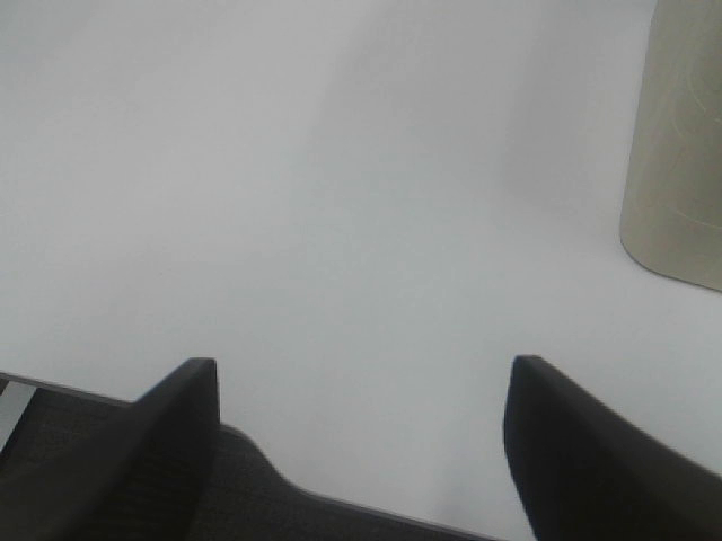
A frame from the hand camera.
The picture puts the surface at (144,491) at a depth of 0.083 m.
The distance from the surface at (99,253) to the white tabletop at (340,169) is 0.183 m.
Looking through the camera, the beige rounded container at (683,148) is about 0.292 m away.
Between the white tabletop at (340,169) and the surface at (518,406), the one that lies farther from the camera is the white tabletop at (340,169).
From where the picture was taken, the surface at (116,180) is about 0.432 m away.
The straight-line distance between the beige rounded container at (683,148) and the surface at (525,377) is 0.241 m.
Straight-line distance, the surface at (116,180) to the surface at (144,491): 0.392 m.
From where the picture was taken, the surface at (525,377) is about 0.107 m away.
